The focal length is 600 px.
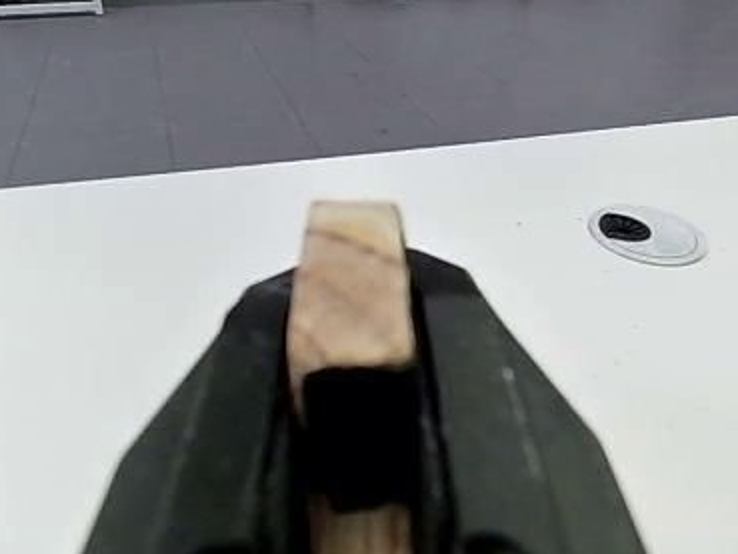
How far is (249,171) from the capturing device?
14.21 inches

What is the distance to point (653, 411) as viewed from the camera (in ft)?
0.794

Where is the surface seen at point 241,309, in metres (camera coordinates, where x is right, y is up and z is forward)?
(-0.016, -0.004, 0.074)

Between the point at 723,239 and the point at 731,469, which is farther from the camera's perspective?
the point at 723,239

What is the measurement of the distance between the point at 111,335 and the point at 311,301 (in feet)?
0.692

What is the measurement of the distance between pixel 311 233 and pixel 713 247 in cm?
31.3

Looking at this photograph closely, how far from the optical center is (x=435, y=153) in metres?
0.393

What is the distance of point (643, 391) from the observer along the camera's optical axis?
25.0 centimetres

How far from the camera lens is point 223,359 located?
0.067 meters

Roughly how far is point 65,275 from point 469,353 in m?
0.263

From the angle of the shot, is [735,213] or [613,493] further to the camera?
[735,213]

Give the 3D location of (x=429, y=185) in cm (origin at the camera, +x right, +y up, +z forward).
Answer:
(3.5, 5.5, 35.9)

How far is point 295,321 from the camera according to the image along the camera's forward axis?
0.068 m

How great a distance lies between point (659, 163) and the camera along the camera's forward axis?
400mm

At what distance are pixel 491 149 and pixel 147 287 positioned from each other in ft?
0.787

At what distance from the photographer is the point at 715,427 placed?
0.239 meters

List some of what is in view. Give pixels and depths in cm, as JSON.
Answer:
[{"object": "short crossbar", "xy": [353, 323], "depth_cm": 6.8}]
